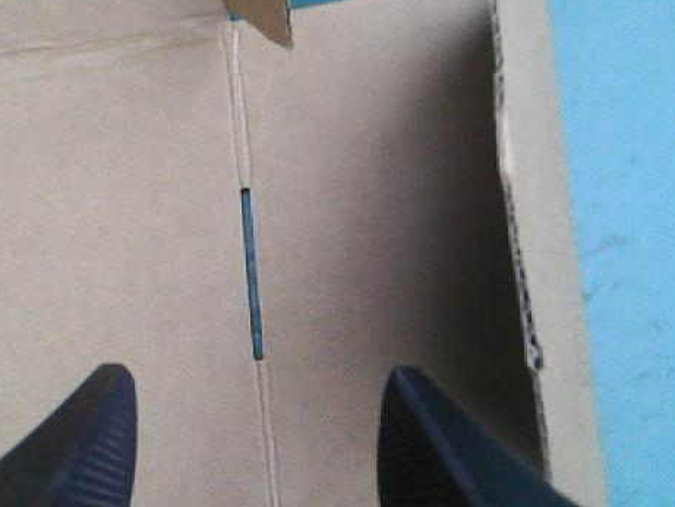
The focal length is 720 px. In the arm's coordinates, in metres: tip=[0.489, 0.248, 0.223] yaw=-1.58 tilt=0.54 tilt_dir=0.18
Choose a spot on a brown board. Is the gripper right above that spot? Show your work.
Brown board: pixel (2, 204)
Going straight down, the gripper lands at: (290, 384)
Offset right in the picture ≈ -0.108 m
Offset up in the picture ≈ 0.063 m
Picture right, in the arm's axes = (cos(yaw), sin(yaw)) = (cos(-1.58), sin(-1.58)) = (-0.009, -1.000)
Picture up, in the arm's axes = (-sin(yaw), cos(yaw)) = (1.000, -0.009)
Move = offset right · picture right + offset up · picture up = -0.108 · (-0.009, -1.000) + 0.063 · (1.000, -0.009) = (0.064, 0.107) m
Goal = tip + move = (0.489, 0.248) + (0.064, 0.107) = (0.553, 0.355) m
Length of the move = √(0.064² + 0.107²) = 0.125 m
Lined up (within 0.02 m)? 0.125 ≥ 0.02, so no
